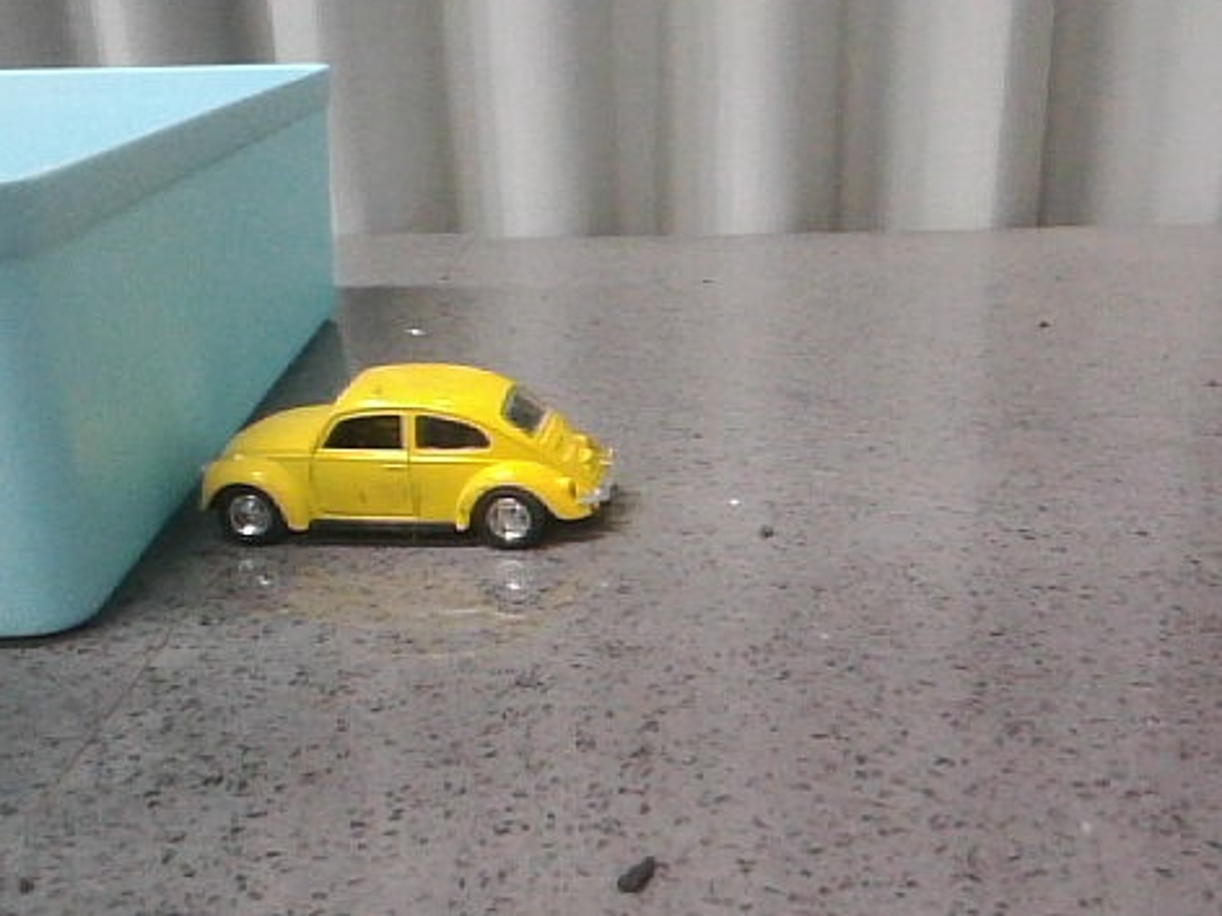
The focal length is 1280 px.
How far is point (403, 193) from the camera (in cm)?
75.6
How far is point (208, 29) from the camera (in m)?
0.750
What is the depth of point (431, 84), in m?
0.773
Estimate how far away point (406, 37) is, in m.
0.743
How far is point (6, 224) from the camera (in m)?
0.247
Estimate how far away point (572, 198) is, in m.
0.728
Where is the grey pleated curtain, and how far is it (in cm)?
(745, 73), 69.0 cm
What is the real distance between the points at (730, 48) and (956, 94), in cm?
12.6
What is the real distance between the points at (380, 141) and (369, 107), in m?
0.019
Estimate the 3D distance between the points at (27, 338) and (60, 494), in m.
0.035
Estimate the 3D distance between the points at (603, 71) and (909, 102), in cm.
17.7
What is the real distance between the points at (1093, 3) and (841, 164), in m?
0.169
